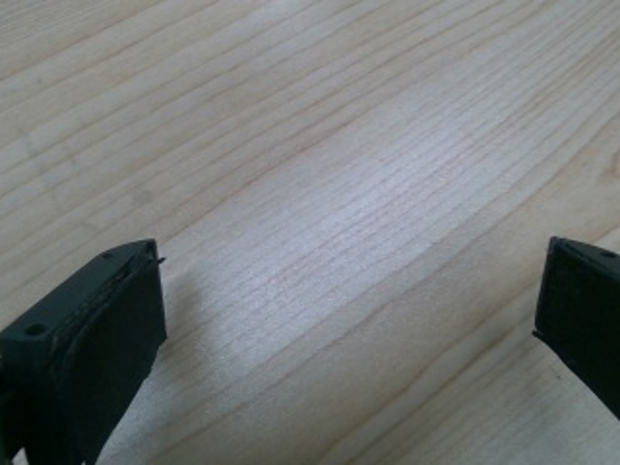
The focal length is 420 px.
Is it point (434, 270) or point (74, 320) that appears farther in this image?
point (434, 270)

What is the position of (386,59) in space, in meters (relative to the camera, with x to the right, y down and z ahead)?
(0.024, -0.056, 0.135)

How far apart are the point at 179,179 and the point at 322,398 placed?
0.232 ft

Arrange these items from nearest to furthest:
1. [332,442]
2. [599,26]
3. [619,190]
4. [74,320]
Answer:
[74,320]
[332,442]
[619,190]
[599,26]

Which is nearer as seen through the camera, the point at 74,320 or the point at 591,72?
the point at 74,320

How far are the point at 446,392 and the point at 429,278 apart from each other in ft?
0.093

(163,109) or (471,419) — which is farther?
(163,109)

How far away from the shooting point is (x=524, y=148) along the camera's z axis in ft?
0.408

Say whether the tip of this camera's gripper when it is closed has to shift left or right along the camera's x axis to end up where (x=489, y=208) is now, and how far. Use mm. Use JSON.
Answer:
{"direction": "right", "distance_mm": 42}

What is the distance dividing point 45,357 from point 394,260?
0.269 feet

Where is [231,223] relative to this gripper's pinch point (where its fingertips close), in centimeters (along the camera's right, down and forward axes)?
(-3.0, -1.0, 0.2)

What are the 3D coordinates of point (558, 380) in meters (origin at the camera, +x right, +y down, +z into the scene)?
(0.061, 0.036, 0.103)

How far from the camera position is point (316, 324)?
10.7 centimetres

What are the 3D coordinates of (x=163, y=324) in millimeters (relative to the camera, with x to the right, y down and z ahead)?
(-35, 22, 101)

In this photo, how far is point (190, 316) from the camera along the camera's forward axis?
0.107 meters

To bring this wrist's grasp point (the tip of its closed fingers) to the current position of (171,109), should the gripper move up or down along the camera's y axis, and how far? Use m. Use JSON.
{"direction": "up", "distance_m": 0.045}

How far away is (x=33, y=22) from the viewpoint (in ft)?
0.450

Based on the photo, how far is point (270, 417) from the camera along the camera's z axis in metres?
0.099

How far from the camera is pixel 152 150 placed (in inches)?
4.83

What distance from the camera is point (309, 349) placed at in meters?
0.105

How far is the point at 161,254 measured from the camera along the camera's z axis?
113 millimetres

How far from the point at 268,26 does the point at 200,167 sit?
0.182 feet

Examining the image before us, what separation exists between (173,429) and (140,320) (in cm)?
3.6

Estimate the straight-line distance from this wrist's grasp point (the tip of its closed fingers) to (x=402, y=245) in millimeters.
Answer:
17

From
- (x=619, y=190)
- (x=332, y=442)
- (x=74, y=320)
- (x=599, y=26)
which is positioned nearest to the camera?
(x=74, y=320)

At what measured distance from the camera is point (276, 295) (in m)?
0.109
